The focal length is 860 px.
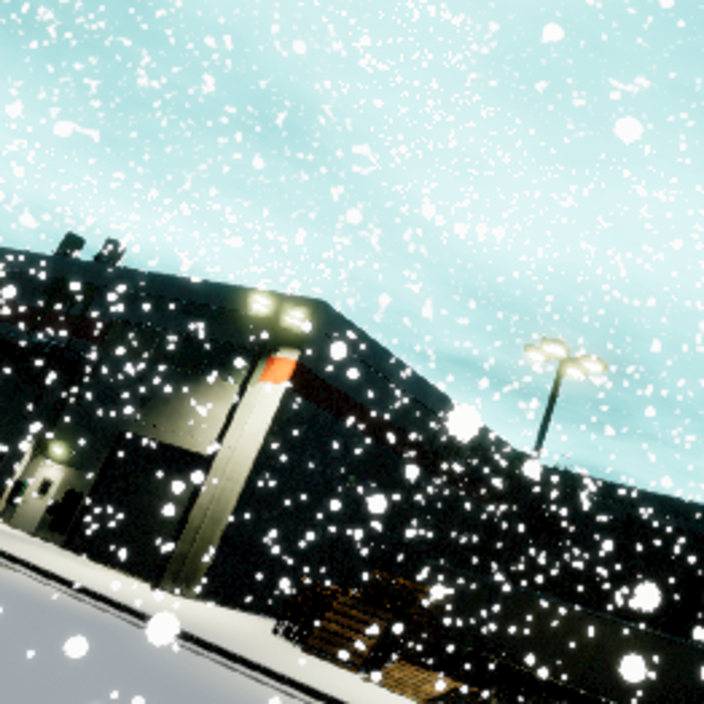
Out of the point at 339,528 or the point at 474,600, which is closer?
the point at 474,600

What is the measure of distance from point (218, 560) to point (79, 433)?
9344 millimetres

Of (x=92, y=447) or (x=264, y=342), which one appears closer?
(x=264, y=342)

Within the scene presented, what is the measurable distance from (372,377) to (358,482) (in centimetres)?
436

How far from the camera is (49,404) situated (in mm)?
38489

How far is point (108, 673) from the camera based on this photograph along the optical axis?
1627 centimetres

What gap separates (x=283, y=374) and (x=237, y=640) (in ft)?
35.3

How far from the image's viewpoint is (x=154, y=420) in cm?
3526

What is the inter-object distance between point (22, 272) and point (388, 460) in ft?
64.2

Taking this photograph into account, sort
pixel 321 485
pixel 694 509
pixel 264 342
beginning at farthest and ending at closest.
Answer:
pixel 694 509
pixel 321 485
pixel 264 342

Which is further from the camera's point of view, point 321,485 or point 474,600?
point 321,485

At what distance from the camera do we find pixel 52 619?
19.9 m

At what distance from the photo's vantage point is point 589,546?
124 feet

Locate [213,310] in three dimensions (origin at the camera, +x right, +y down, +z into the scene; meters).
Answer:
(-5.15, -1.79, 36.04)

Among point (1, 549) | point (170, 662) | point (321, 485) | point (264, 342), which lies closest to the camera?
point (170, 662)

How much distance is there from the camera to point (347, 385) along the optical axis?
3537 cm

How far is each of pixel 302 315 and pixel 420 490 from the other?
43.2 ft

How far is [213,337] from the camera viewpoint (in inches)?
1394

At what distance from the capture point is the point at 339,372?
34.8 metres

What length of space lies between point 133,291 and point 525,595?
67.2 ft

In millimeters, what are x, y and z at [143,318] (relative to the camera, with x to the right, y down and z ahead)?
(-8187, -1558, 38010)

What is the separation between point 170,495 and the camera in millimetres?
33716

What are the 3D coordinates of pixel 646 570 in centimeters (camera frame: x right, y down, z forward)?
(1181, 866, 3362)
